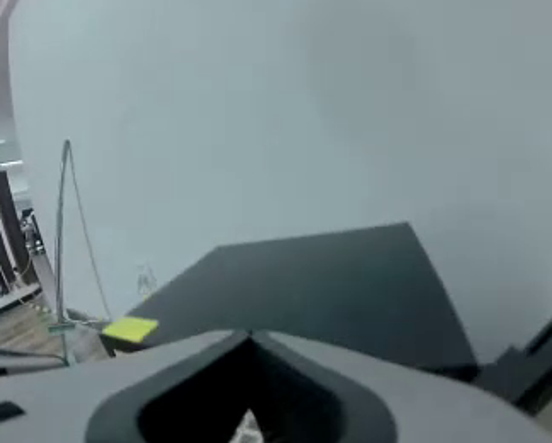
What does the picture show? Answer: A wrist or gripper camera looks over a dark flat surface with a yellow item at its corner, in front of a plain pale wall, with part of a room visible at the left.
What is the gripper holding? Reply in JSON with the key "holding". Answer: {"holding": null}
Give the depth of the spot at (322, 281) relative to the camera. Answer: 33.2 centimetres
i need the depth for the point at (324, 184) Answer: 48.9 centimetres
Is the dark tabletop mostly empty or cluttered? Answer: The dark tabletop is mostly empty.
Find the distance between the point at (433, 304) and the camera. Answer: 23.3 centimetres
